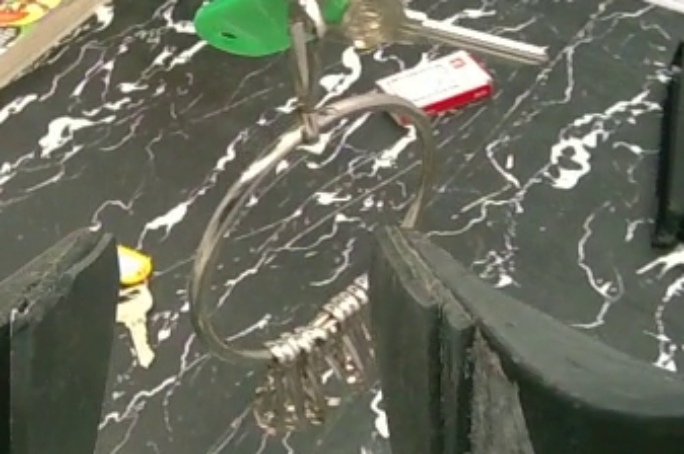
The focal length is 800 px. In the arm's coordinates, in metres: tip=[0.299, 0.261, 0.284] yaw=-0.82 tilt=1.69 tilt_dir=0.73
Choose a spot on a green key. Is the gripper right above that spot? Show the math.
Green key: pixel (270, 17)
Going straight down, the gripper lands: below the image
Offset right in the image ≈ 0.014 m
Offset up in the image ≈ 0.046 m
Image right, in the arm's axes = (cos(yaw), sin(yaw)) = (cos(-0.82), sin(-0.82)) = (0.682, -0.731)
Image up, in the arm's axes = (-sin(yaw), cos(yaw)) = (0.731, 0.682)
Move = offset right × image right + offset up × image up = 0.014 × (0.682, -0.731) + 0.046 × (0.731, 0.682) = (0.043, 0.021) m
Goal = tip + move = (0.299, 0.261) + (0.043, 0.021) = (0.342, 0.282) m
Length of the move = √(0.043² + 0.021²) = 0.048 m
Lined up (within 0.02 m)? 0.048 ≥ 0.02, so no
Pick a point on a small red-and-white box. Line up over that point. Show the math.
Small red-and-white box: pixel (441, 82)
Going straight down, the gripper lands: below the image
Offset right in the image ≈ 0.104 m
Offset up in the image ≈ 0.323 m
Image right, in the arm's axes = (cos(yaw), sin(yaw)) = (cos(-0.82), sin(-0.82)) = (0.682, -0.731)
Image up, in the arm's axes = (-sin(yaw), cos(yaw)) = (0.731, 0.682)
Move = offset right × image right + offset up × image up = 0.104 × (0.682, -0.731) + 0.323 × (0.731, 0.682) = (0.307, 0.144) m
Goal = tip + move = (0.299, 0.261) + (0.307, 0.144) = (0.606, 0.405) m
Length of the move = √(0.307² + 0.144²) = 0.339 m
Already lined up (within 0.02 m)? 0.339 ≥ 0.02, so no
